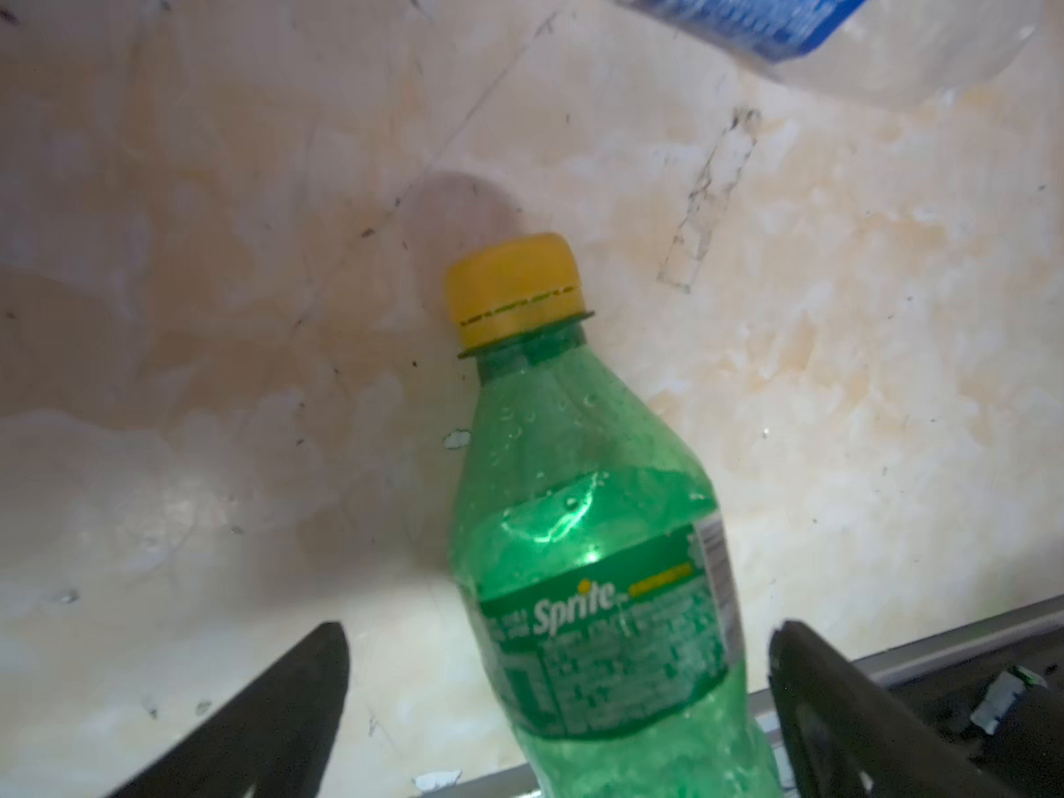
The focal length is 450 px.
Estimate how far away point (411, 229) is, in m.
0.107
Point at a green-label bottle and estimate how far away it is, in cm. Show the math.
Pixel: (588, 555)
Edges: (451, 561), (716, 503)
Size in the image = sqrt((716 - 451)**2 + (561 - 503)**2) = 271 px
True size ~ 5.6 cm
Distance = focal length * true size / size in the image = 450 * 5.6 / 271 = 9.3 cm
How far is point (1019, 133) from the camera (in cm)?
18.5
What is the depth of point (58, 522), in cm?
9.2
